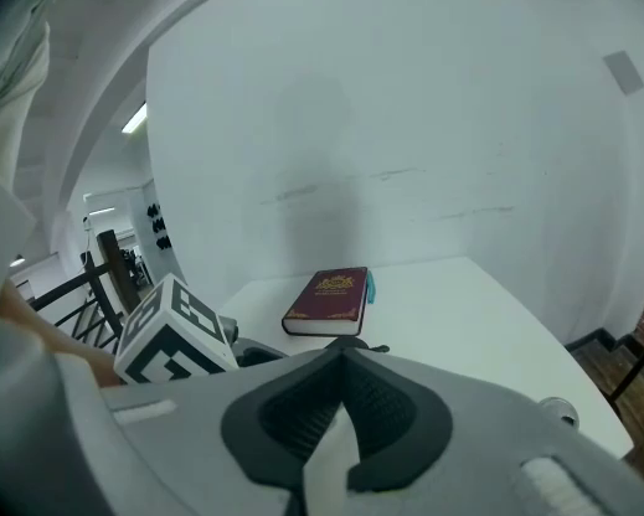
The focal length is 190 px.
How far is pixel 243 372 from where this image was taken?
7.2 cm

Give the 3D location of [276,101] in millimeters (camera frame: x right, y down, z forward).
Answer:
(-154, -487, 486)

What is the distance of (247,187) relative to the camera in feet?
1.980

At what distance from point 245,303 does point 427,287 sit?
522 millimetres

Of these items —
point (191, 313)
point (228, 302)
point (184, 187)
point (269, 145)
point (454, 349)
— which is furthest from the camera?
point (184, 187)

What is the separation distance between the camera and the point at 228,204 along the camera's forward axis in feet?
2.098

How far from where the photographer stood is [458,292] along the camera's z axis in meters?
0.356

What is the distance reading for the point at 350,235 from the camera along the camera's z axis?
22.69 inches

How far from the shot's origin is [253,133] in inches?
21.12

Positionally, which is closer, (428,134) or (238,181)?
(428,134)

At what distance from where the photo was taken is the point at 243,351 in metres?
0.193

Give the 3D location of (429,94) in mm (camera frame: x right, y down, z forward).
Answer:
(293, -472, 383)

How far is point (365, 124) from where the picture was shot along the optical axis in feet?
1.509

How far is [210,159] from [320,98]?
0.436m

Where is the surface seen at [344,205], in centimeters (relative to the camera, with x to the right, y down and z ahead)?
(6.6, -15.9, 55.1)

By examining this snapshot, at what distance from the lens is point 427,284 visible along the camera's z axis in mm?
420

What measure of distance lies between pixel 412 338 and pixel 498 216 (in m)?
0.510

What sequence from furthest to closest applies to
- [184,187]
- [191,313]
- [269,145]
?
[184,187], [269,145], [191,313]

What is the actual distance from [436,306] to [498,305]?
129mm

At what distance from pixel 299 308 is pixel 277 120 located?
551 millimetres

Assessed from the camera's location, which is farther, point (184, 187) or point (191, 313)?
point (184, 187)

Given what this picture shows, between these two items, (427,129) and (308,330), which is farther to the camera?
(427,129)

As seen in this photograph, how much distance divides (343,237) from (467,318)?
0.407m
